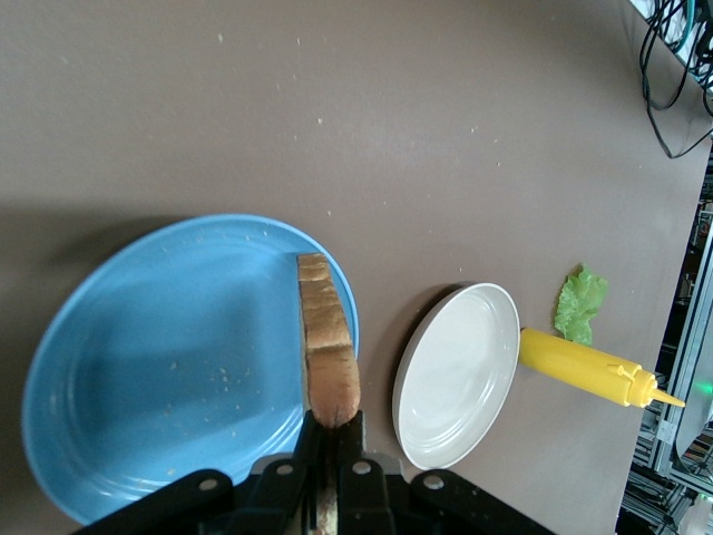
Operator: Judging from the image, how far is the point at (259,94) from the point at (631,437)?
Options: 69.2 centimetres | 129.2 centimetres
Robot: 129.2 centimetres
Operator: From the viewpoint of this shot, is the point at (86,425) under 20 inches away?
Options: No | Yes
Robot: Yes
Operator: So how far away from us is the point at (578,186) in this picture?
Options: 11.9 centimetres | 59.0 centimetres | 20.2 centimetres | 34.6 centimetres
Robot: 59.0 centimetres
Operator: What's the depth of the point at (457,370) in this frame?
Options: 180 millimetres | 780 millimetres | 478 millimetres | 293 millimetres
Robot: 478 millimetres
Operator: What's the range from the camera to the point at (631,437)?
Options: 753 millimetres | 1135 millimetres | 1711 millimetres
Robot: 1135 millimetres
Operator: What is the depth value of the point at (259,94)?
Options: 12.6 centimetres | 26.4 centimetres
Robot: 26.4 centimetres
